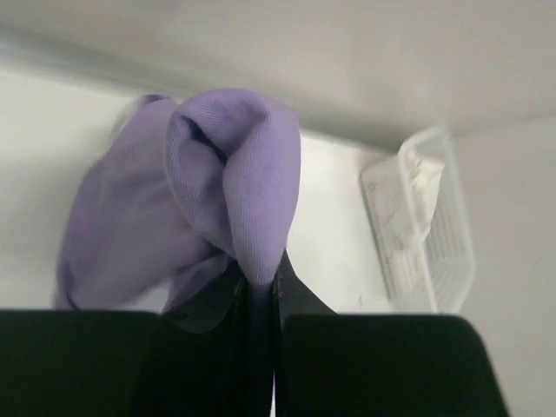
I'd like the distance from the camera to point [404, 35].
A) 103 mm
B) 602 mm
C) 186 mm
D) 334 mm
D
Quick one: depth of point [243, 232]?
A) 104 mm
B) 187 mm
A
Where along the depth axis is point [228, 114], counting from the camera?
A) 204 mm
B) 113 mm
B
